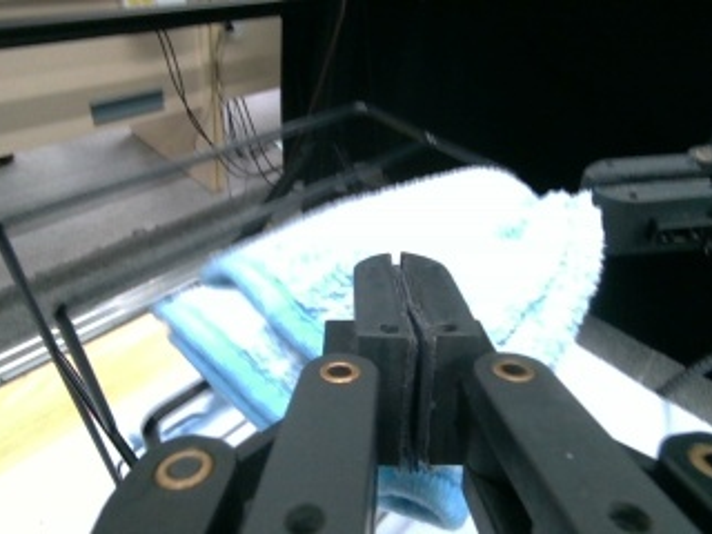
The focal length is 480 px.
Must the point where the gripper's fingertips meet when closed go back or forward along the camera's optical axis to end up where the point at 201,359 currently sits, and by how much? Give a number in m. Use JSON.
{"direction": "forward", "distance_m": 0.029}

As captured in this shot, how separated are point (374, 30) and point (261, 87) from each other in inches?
18.92

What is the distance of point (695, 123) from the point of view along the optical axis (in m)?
0.962

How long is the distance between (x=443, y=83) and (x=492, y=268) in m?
1.255

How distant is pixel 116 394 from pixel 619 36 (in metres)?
1.101

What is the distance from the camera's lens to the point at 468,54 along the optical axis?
4.004 feet

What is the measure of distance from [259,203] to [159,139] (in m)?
0.492

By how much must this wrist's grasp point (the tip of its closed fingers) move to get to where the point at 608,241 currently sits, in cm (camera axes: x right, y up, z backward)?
(8.1, 1.6, -5.5)

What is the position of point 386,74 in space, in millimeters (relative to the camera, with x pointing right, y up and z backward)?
(87, 560, -1404)

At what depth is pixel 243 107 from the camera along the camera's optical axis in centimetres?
177.0

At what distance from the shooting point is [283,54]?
1400mm

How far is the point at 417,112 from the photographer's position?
1387 millimetres

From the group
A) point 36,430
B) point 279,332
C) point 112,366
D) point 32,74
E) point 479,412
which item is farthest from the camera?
point 32,74

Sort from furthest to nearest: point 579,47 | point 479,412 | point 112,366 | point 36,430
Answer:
point 579,47
point 112,366
point 36,430
point 479,412

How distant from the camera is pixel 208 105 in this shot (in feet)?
5.051

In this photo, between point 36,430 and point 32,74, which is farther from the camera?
point 32,74

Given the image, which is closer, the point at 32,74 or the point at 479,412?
the point at 479,412

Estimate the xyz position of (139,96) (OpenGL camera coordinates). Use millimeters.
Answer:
(-620, 487, -1361)

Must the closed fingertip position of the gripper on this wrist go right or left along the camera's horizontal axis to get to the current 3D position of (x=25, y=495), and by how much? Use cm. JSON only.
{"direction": "left", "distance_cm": 24.6}

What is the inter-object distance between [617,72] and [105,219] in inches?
57.80

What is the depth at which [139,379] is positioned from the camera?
1.457 feet

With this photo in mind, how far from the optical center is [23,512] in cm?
33.1

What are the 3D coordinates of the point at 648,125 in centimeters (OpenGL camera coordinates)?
(61.1, 29.5, -101.6)

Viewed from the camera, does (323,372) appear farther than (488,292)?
No

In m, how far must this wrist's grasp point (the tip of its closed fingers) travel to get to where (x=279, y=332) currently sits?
0.042

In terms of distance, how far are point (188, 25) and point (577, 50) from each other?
835mm

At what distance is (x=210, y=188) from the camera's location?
1739mm
